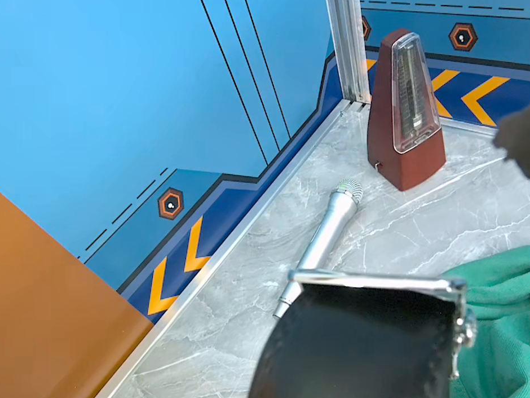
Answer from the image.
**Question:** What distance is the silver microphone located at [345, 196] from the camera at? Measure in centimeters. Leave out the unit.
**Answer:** 57.6

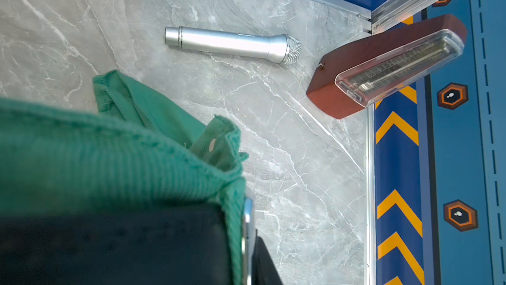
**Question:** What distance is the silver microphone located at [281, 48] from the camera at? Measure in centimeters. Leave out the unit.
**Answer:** 35.6

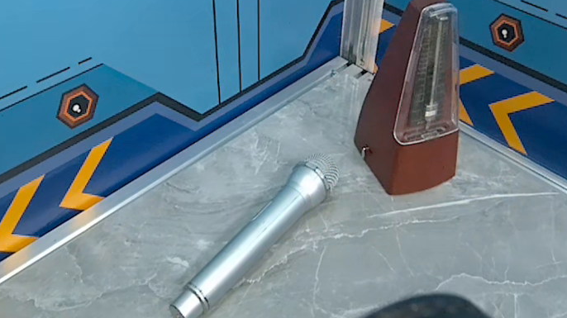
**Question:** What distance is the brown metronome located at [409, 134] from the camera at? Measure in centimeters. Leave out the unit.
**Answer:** 62.1

